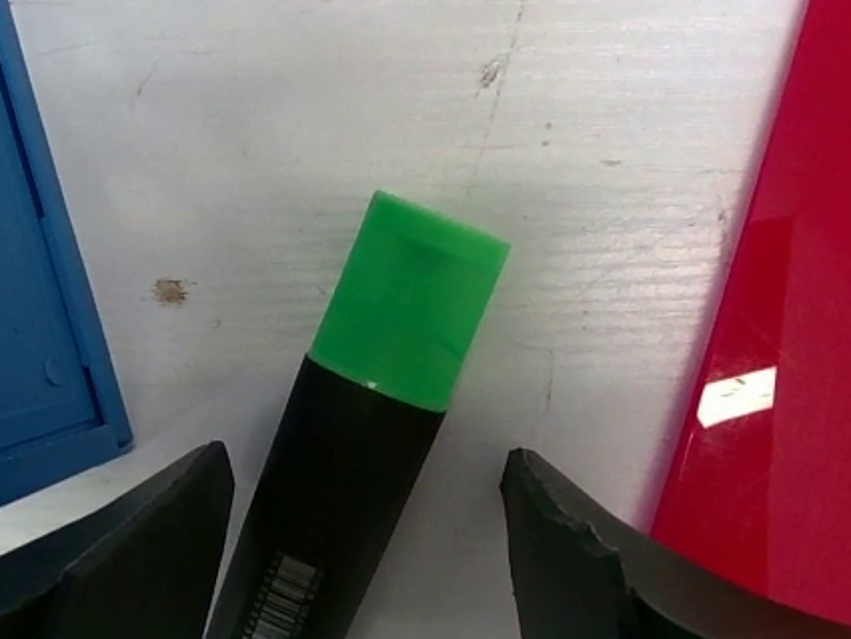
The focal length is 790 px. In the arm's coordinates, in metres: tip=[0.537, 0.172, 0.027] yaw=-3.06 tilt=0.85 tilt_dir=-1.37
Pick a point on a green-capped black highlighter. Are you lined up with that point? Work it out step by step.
Green-capped black highlighter: at (355, 455)
Going straight down, the gripper lands at: (366, 469)
Offset right in the image: about 0.000 m
Offset up in the image: about 0.004 m
Image right, in the arm's axes = (cos(yaw), sin(yaw)) = (cos(-3.06), sin(-3.06)) = (-0.997, -0.082)
Image up, in the arm's axes = (-sin(yaw), cos(yaw)) = (0.082, -0.997)
Move = offset right * image right + offset up * image up = 0.000 * (-0.997, -0.082) + 0.004 * (0.082, -0.997) = (0.000, -0.004) m
New position = tip + move = (0.537, 0.172) + (0.000, -0.004) = (0.537, 0.168) m
Length of the move = sqrt(0.000^2 + (-0.004)^2) = 0.004 m
Lined up (within 0.02 m)? 0.004 < 0.02, so yes
